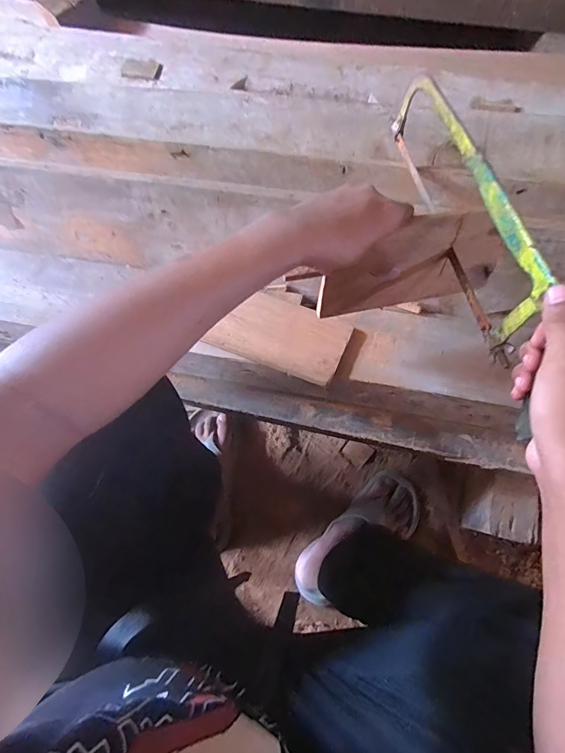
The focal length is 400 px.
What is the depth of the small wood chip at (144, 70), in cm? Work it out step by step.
Edges: (120, 69), (162, 70)
True size ≈ 7.5 cm
Size in pixels = √((162 − 120)² + (70 − 69)²) = 42 px
Depth = focal length × true size / size in pixels = 400 × 7.5 / 42 = 71.4 cm
